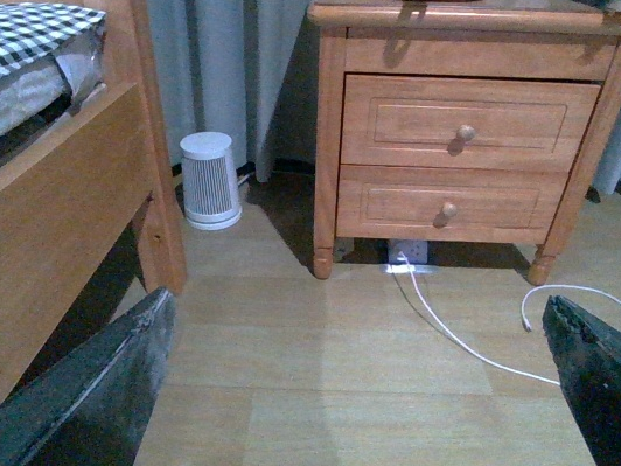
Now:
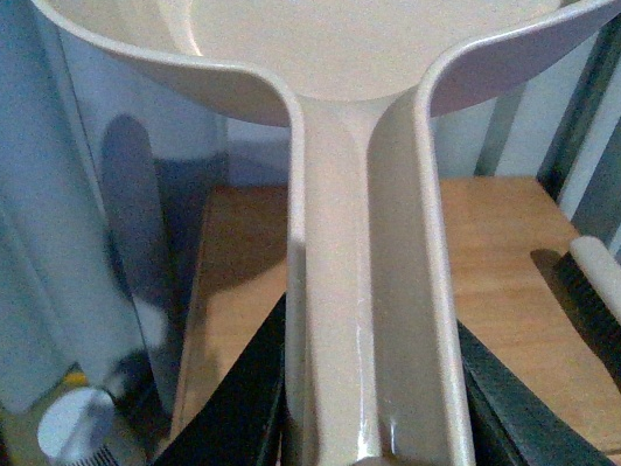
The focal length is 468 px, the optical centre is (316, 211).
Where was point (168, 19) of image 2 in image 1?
out of view
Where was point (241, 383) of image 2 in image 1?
on the gripper
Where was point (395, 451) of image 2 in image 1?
out of view
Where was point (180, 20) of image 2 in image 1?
out of view
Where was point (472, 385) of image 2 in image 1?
on the gripper
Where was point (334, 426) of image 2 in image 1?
out of view
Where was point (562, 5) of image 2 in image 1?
out of view
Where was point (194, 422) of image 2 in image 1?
on the gripper
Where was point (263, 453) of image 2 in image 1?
on the gripper
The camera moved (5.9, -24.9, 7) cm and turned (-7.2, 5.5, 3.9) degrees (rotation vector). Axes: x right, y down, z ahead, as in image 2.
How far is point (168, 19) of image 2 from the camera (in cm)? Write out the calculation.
In image 1: out of view, so can't triangulate
Estimated depth ≈ 19.0 cm
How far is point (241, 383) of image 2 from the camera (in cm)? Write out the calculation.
In image 1: it moves with the camera, so can't triangulate
Estimated depth ≈ 7.2 cm
